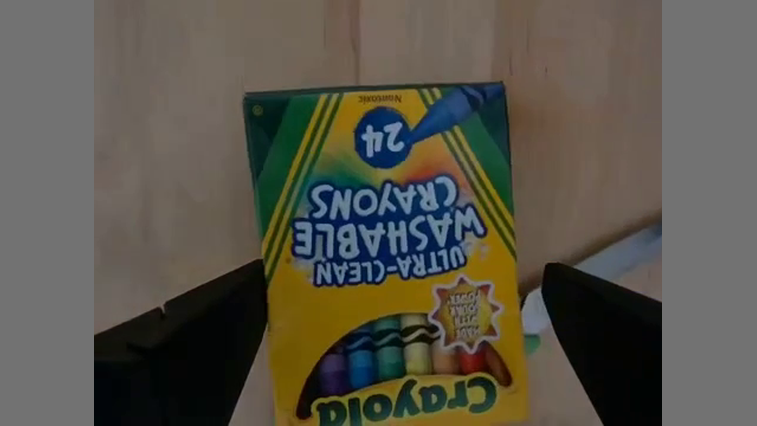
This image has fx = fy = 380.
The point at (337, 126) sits 0.104 meters from the camera.
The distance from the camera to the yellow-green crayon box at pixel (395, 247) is 0.109 meters.
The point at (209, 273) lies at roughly 0.136 meters from the camera.
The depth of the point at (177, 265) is 0.133 meters.
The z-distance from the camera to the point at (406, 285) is 0.110 meters.
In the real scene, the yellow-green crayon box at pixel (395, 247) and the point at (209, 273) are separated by 0.071 meters, point to point.
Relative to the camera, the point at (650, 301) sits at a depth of 0.079 meters.
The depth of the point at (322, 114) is 0.104 meters.
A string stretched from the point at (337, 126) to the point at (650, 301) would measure 0.084 meters.
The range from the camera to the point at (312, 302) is 0.107 meters.
